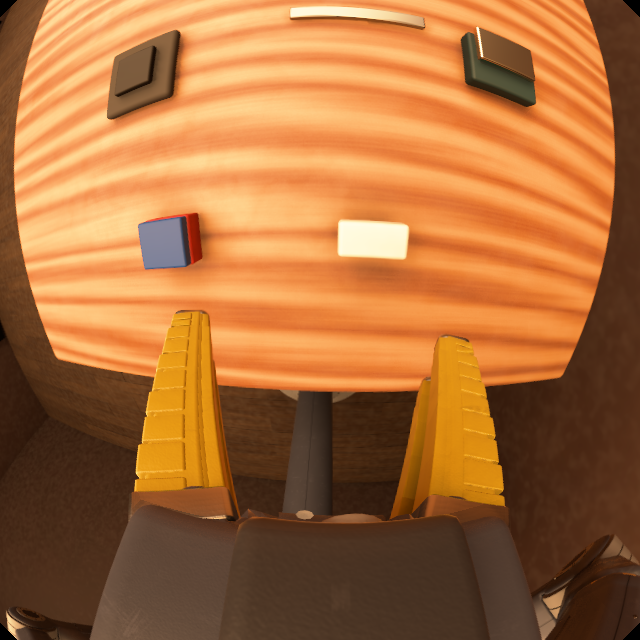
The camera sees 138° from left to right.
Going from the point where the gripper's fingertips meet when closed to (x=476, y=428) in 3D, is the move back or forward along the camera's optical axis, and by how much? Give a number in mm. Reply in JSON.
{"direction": "back", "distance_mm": 72}

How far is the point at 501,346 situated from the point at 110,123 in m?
0.608

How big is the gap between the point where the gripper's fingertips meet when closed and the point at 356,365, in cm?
19.8

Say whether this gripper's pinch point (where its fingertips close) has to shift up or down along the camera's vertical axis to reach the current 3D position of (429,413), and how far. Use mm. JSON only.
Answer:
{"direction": "down", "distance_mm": 17}

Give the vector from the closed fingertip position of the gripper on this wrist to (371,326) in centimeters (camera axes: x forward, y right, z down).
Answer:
(16.3, 5.9, -1.2)

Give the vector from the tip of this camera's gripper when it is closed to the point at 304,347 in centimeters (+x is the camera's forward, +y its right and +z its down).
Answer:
(17.9, -2.0, 1.4)

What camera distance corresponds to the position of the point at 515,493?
0.676 m

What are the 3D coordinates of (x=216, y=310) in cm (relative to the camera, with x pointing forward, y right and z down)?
(30.6, -12.6, -1.2)

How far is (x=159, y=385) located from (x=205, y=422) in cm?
2.3

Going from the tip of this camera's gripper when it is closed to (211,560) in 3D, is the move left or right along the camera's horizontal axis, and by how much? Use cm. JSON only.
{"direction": "left", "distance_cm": 2.1}

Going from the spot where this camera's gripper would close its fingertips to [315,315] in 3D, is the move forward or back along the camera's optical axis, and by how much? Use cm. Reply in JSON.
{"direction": "forward", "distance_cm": 15.9}

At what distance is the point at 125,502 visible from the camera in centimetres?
147.5

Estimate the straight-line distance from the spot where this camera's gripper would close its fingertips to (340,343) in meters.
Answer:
0.177

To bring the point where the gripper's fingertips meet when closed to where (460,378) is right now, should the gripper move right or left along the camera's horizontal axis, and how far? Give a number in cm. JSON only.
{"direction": "right", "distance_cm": 5.7}

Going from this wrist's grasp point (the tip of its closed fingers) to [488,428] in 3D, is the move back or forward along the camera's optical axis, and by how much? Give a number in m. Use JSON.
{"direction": "back", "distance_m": 0.073}

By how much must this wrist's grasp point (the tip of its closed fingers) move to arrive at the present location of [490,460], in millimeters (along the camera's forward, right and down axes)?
(-84, 50, 23)

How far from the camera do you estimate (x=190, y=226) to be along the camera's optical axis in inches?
9.37

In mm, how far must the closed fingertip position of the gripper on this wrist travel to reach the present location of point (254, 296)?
175

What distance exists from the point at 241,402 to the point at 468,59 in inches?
67.40

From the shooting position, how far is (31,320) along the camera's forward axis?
4.442ft
